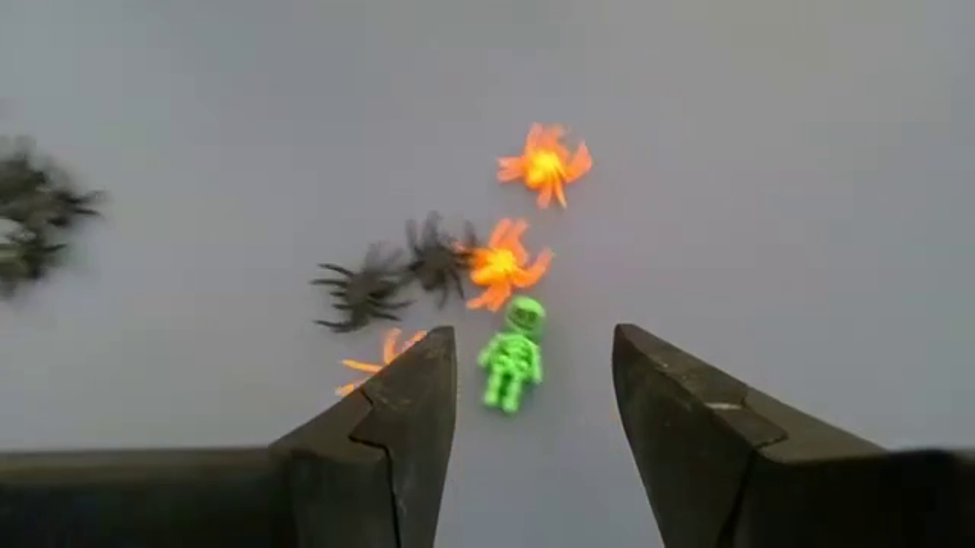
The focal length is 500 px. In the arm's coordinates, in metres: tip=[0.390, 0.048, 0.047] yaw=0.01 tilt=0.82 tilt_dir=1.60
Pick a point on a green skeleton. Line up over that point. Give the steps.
Green skeleton: at (514, 353)
Where the gripper would land: (524, 403)
Offset right in the image ≈ -0.003 m
Offset up in the image ≈ 0.013 m
Image right, in the arm's axes = (cos(yaw), sin(yaw)) = (cos(0.01), sin(0.01)) = (1.000, 0.010)
Image up, in the arm's axes = (-sin(yaw), cos(yaw)) = (-0.010, 1.000)
Move = offset right × image right + offset up × image up = -0.003 × (1.000, 0.010) + 0.013 × (-0.010, 1.000) = (-0.003, 0.013) m
New position = tip + move = (0.390, 0.048) + (-0.003, 0.013) = (0.387, 0.061) m
Distance to move = √((-0.003)² + 0.013²) = 0.013 m
Already lined up (within 0.02 m)? 0.013 < 0.02, so yes
